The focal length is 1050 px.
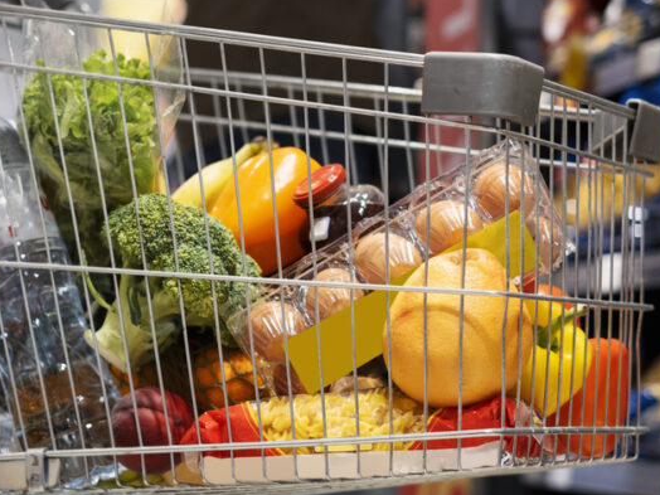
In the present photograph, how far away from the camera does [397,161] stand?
2.33 meters

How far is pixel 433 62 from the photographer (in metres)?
0.85

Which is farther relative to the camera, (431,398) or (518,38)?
(518,38)

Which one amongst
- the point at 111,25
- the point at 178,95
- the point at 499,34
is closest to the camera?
the point at 111,25

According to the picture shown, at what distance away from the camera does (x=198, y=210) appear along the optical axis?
0.96 metres

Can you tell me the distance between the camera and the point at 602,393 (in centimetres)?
102

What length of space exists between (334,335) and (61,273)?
28 cm

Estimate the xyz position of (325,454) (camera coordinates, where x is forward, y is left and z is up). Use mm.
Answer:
(851, 4, -165)

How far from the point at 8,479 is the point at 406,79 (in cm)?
148

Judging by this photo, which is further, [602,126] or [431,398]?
[602,126]

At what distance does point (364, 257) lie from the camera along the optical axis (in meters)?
0.98

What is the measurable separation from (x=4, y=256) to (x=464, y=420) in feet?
1.43

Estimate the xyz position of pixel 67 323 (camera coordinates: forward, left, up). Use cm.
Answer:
(99, 25, -7)

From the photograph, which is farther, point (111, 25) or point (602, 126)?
point (602, 126)

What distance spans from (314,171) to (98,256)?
0.23 m

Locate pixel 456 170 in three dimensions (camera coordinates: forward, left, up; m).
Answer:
(1.05, -0.12, 0.08)

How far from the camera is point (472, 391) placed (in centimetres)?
91

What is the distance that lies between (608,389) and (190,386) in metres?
0.40

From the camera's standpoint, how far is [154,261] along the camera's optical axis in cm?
93

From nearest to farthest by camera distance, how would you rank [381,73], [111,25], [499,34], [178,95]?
[111,25], [178,95], [381,73], [499,34]

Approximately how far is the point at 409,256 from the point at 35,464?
1.24 ft

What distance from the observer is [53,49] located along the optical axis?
3.31 ft

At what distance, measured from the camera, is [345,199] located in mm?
1031
